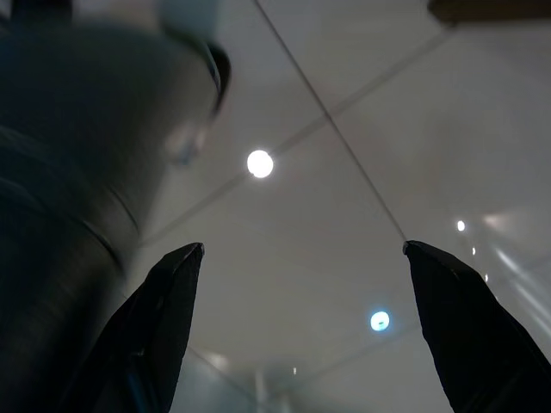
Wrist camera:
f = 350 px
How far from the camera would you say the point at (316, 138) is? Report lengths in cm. 65.7 centimetres
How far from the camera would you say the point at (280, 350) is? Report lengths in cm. 88.2 centimetres
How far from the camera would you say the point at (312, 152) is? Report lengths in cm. 66.9 centimetres
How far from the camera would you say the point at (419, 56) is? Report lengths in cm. 59.1 centimetres
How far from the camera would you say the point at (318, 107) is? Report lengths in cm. 62.7 centimetres
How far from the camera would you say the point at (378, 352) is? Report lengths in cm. 88.1 centimetres
